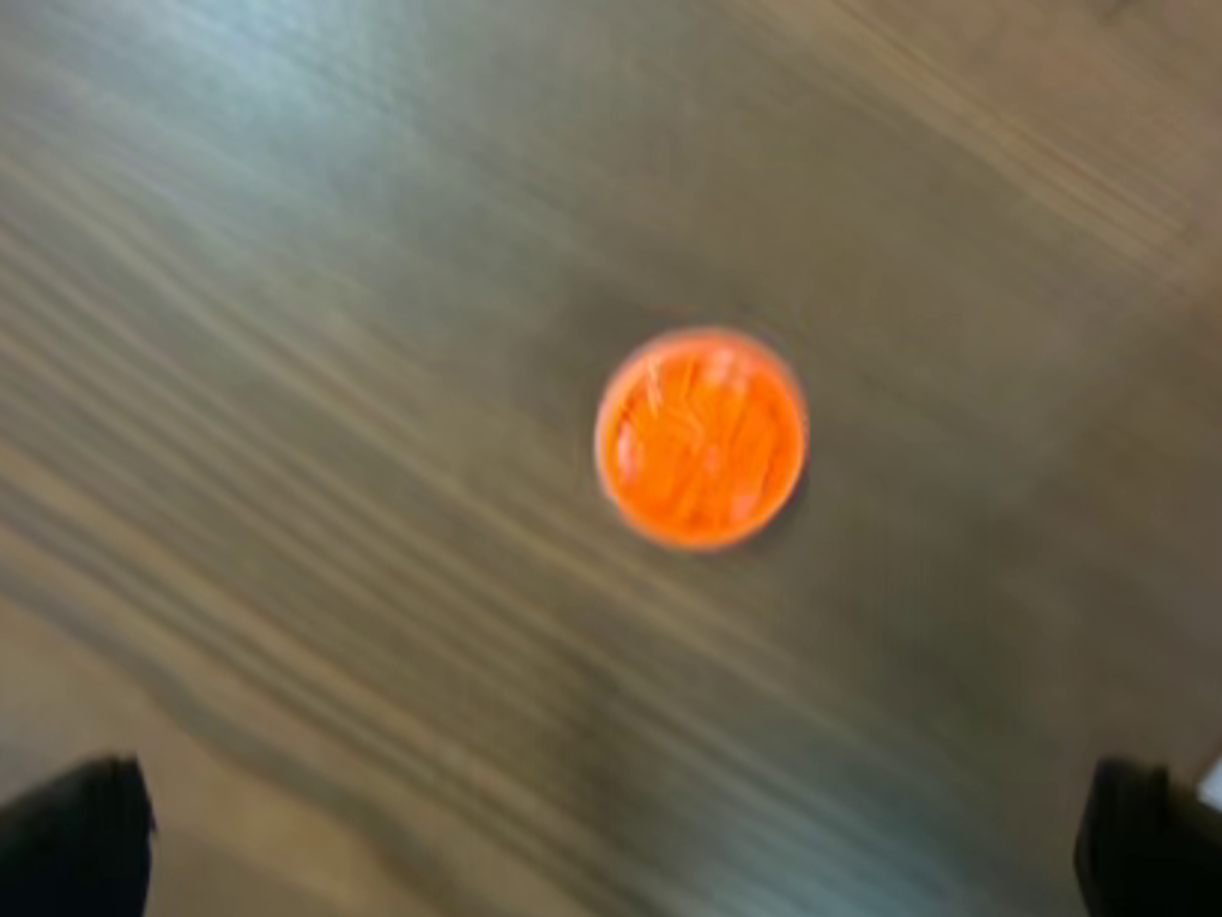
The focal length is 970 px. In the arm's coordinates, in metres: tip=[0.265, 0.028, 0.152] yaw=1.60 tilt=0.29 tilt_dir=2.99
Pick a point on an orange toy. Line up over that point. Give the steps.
Orange toy: pixel (700, 443)
Going straight down, the gripper lands at: (585, 480)
Gap right in the picture ~ 0.027 m
Gap up in the picture ~ 0.014 m
Picture right, in the arm's axes = (cos(yaw), sin(yaw)) = (cos(1.60), sin(1.60)) = (-0.029, 1.000)
Picture up, in the arm's axes = (-sin(yaw), cos(yaw)) = (-1.000, -0.029)
Move = gap right * picture right + gap up * picture up = 0.027 * (-0.029, 1.000) + 0.014 * (-1.000, -0.029) = (-0.015, 0.027) m
Target = tip + move = (0.265, 0.028) + (-0.015, 0.027) = (0.250, 0.055) m
Distance to move = sqrt((-0.015)**2 + 0.027**2) = 0.031 m
Lined up already (within 0.02 m)? 0.031 >= 0.02, so no
